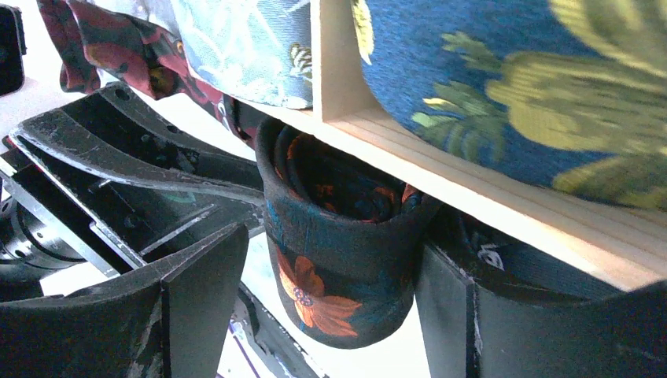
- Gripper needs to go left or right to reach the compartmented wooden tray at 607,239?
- Looks like right.
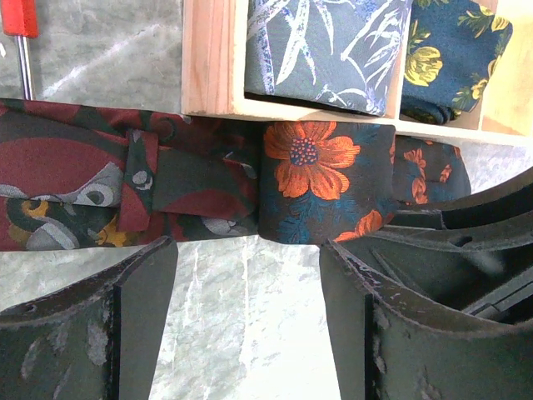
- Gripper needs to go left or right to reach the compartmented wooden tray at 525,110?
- Looks like right.
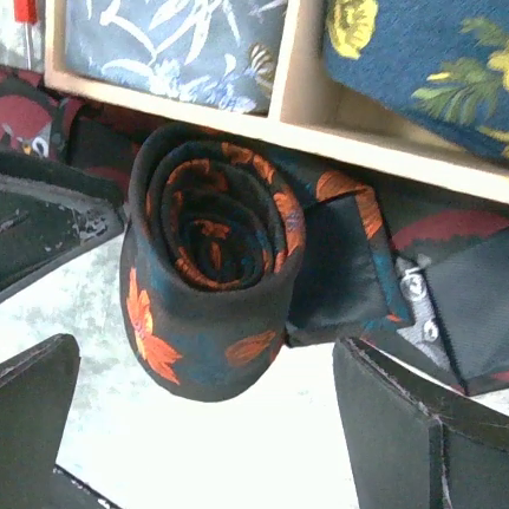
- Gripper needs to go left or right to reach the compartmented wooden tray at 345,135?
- Looks like right.
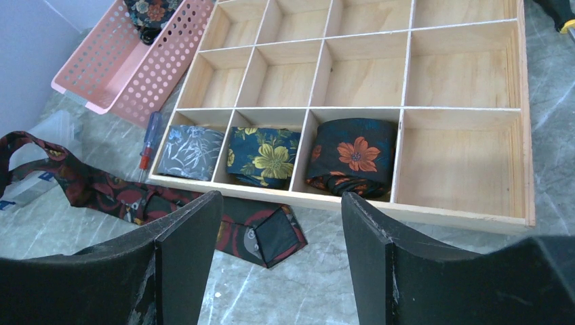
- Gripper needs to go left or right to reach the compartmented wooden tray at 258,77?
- Looks like left.
